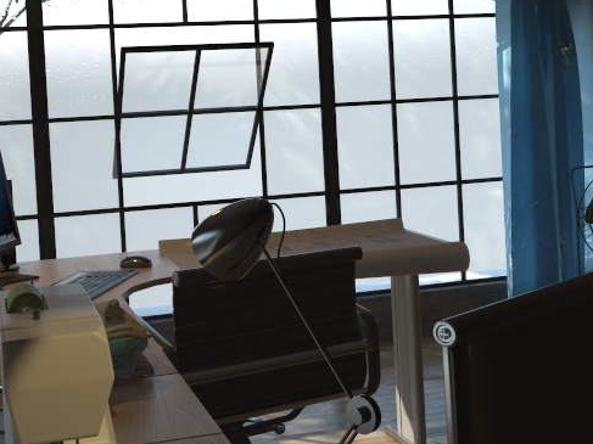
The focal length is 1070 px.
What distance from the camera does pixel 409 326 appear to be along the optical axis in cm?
362

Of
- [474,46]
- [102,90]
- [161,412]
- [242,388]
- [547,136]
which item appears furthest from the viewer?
[102,90]

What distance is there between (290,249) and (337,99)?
13.8 metres

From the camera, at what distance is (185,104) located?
1783 centimetres

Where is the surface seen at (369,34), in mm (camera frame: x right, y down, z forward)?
(1196, -3065, 17363)

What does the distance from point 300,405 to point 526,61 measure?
10.2ft

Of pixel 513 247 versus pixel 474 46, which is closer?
pixel 513 247

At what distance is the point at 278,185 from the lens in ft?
55.4

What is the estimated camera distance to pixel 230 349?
99.6 inches

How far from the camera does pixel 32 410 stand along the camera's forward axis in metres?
1.18

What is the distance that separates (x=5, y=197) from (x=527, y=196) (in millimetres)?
2886

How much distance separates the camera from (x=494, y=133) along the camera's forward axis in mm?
15585

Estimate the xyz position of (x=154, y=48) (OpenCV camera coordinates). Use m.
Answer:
(-0.62, -0.76, 4.64)

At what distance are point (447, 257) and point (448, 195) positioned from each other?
39.3ft

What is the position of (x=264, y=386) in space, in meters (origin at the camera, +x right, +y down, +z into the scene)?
(-0.07, 0.38, 2.55)

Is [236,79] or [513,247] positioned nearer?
[513,247]

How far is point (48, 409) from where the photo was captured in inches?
46.7

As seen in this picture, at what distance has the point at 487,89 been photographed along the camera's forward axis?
1604 centimetres

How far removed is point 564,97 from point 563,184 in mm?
426

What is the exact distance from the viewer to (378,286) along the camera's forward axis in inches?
746

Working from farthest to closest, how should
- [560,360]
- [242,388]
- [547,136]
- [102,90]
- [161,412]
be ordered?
[102,90] → [547,136] → [242,388] → [161,412] → [560,360]

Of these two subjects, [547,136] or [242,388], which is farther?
[547,136]

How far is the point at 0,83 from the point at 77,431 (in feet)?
62.4
